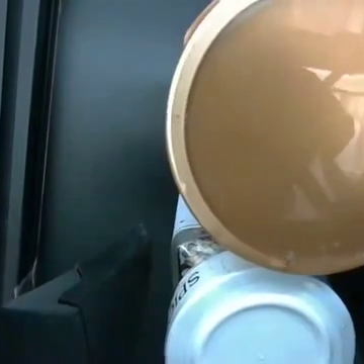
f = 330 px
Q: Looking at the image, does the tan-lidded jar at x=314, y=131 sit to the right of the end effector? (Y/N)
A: Y
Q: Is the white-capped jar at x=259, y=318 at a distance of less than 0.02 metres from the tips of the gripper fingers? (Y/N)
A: N
